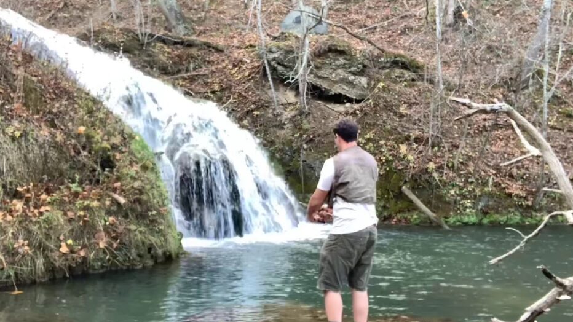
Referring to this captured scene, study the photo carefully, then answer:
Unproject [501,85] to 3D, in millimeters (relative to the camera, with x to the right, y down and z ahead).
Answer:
(6723, -2375, 19580)

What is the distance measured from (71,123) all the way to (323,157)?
7.62 m

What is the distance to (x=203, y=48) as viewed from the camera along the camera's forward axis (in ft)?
66.1

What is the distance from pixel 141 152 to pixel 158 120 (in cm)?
423

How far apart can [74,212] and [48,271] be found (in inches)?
35.2

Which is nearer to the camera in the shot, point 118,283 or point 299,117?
point 118,283

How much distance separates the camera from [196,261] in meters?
10.2

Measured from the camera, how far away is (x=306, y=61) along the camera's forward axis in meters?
16.2

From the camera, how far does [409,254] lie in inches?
439

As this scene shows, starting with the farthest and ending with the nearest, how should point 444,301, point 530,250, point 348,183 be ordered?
point 530,250 > point 444,301 > point 348,183

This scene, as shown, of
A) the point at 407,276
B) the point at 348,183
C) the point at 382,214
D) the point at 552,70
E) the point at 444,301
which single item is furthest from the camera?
the point at 552,70

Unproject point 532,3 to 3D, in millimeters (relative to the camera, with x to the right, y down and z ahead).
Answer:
(10412, -6685, 26559)

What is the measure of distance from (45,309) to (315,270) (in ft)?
13.5

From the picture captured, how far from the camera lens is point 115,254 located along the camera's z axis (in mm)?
9211

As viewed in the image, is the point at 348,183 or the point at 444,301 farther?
the point at 444,301

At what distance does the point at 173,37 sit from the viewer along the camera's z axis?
20119mm

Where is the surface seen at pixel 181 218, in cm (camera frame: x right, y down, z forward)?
(-212, 116, 1260)

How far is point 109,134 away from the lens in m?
10.6

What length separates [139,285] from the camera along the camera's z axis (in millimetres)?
8483

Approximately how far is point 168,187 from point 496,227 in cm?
777

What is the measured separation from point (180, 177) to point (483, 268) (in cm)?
632

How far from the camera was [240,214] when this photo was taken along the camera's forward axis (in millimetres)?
13349
